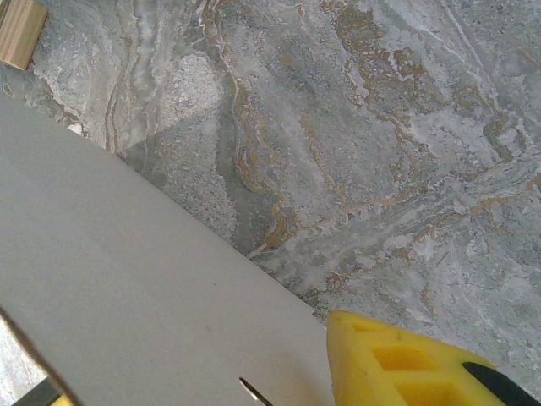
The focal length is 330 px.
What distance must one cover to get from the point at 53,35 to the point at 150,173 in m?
0.174

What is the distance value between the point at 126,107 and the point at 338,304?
0.224m

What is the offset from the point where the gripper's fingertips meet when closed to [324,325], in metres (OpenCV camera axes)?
(0.032, 0.042, 0.116)

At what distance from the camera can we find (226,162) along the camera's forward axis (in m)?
0.241

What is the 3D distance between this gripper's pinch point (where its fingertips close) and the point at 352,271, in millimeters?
127

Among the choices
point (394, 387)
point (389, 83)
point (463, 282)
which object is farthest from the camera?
point (389, 83)

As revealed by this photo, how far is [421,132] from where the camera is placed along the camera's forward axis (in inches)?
8.21

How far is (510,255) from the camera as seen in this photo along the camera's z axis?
188 mm

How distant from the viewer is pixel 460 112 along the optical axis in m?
0.204

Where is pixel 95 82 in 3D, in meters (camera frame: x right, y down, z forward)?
(-0.151, -0.104, 0.282)

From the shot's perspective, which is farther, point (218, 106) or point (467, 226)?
point (218, 106)

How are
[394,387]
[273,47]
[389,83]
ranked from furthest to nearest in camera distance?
[273,47] → [389,83] → [394,387]

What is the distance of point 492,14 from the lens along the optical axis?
20.6cm

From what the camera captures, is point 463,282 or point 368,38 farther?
point 368,38

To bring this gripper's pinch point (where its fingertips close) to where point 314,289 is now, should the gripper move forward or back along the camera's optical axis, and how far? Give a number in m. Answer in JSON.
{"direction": "forward", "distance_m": 0.121}

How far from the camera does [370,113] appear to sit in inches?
8.58

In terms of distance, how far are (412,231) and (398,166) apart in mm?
42

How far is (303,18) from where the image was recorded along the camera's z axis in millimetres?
239

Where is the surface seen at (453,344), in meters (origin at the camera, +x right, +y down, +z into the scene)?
(0.106, 0.082, 0.190)

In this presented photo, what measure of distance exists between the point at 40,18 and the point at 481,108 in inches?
14.68

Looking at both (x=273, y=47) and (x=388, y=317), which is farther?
(x=273, y=47)

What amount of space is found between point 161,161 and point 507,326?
25.1 cm

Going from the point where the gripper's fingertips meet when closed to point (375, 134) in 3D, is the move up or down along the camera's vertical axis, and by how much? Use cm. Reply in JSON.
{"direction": "up", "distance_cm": 8.1}

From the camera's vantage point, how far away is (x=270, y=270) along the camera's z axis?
22.3 cm

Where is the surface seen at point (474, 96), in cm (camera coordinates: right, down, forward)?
(12.6, -6.6, 20.3)

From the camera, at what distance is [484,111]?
20.0 cm

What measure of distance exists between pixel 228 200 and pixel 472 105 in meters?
0.169
